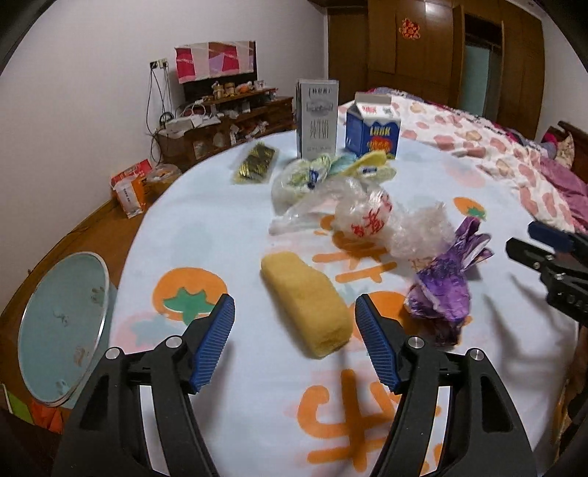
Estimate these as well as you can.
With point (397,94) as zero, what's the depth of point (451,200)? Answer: -122.1 centimeters
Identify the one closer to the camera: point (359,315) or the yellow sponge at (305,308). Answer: Point (359,315)
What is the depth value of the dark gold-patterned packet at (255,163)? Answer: 29.7 centimeters
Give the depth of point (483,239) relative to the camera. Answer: 15.9 centimeters
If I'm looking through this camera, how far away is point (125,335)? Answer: 12.8 centimeters
